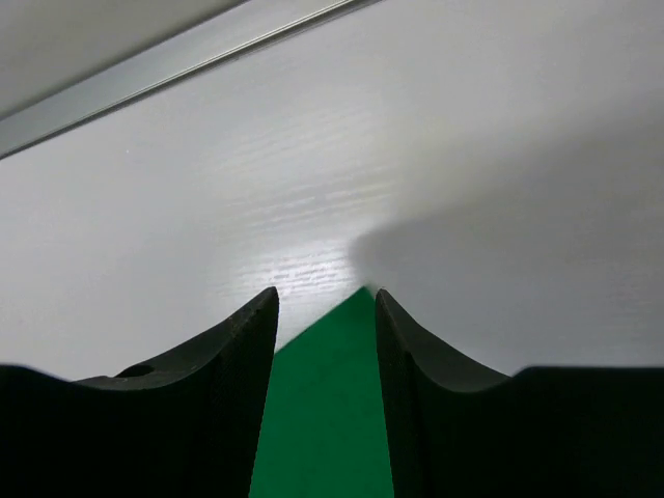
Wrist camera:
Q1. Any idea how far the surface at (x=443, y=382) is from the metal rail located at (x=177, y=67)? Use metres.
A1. approx. 0.204 meters

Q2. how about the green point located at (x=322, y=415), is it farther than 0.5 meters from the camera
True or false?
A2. false

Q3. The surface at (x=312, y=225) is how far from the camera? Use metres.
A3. approx. 0.194 meters

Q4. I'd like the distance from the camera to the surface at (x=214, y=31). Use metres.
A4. approx. 0.197 meters

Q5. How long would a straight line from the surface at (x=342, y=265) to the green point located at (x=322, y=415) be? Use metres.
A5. approx. 0.078 meters

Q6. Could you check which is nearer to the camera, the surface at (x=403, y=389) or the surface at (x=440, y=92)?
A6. the surface at (x=403, y=389)

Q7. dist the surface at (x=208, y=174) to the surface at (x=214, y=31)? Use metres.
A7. approx. 0.069 meters

